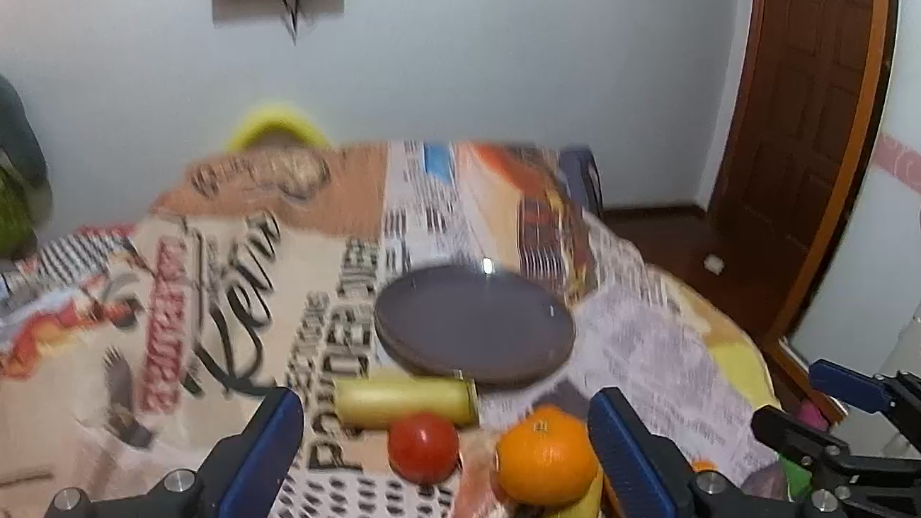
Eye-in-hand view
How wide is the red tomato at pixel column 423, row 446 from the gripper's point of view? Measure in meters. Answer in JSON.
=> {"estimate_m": 0.05}
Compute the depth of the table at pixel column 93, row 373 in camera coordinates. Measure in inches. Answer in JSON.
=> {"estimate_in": 11}
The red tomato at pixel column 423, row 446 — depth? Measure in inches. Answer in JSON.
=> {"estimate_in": 11}
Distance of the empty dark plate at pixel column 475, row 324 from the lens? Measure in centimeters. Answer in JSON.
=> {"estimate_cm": 43}
